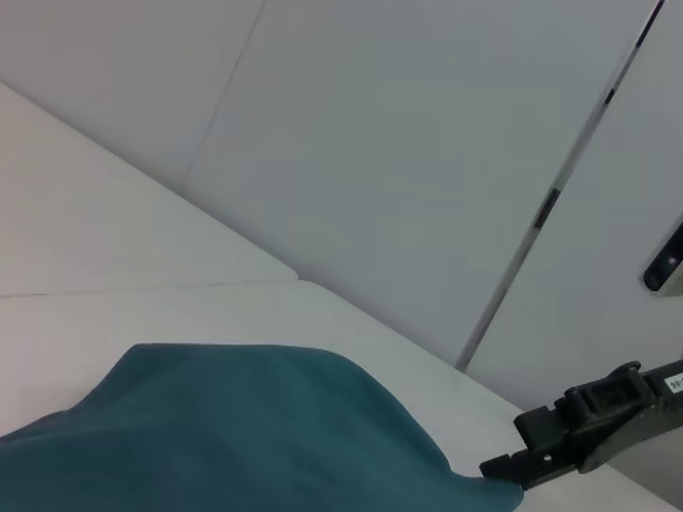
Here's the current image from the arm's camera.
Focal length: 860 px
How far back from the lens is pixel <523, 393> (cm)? about 83.3 cm
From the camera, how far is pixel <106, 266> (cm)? about 66.2 cm
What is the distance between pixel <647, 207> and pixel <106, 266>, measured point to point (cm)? about 48.1 cm
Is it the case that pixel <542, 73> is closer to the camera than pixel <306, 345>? no
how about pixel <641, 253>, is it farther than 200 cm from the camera no
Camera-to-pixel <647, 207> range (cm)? about 78.8 cm
